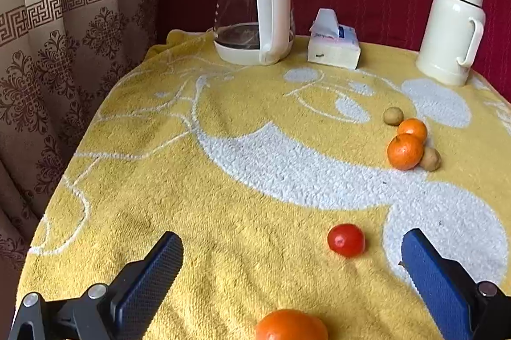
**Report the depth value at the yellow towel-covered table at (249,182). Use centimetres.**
25.5 centimeters

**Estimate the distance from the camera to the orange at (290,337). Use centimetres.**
12.4 centimeters

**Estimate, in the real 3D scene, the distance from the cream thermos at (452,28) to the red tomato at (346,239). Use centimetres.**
47.5 centimeters

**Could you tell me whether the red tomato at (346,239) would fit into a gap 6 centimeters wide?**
yes

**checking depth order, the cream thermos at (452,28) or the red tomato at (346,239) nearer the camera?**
the red tomato

